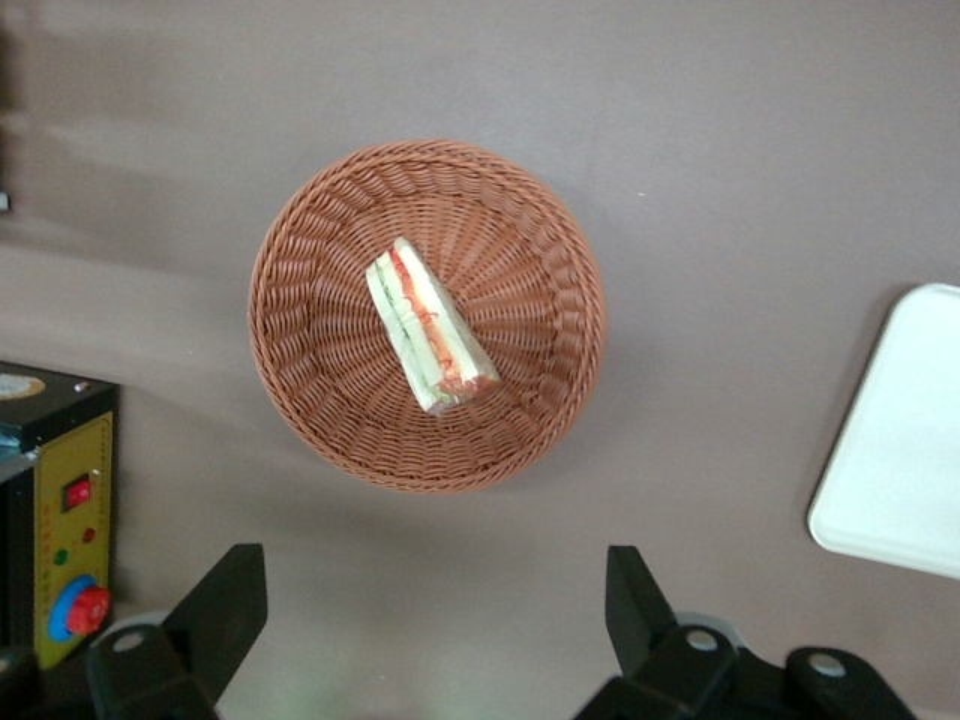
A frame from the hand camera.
gap fingertips the basket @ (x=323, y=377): 39.7 cm
